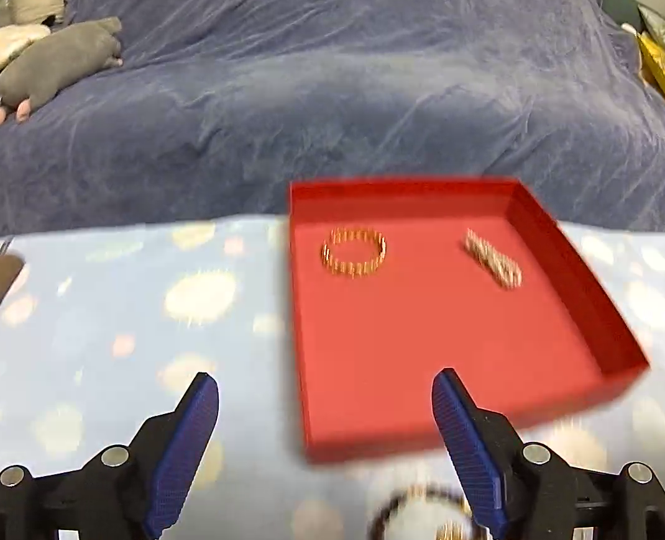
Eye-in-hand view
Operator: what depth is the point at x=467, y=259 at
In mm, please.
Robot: ~345 mm
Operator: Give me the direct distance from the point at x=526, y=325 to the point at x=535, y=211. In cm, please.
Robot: ~12.2 cm
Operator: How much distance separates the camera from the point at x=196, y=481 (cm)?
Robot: ~19.5 cm
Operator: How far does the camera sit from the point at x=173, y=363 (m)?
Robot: ~0.256 m
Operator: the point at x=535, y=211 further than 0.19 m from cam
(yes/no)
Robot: Yes
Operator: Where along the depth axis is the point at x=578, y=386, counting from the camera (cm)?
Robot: ~24.2 cm
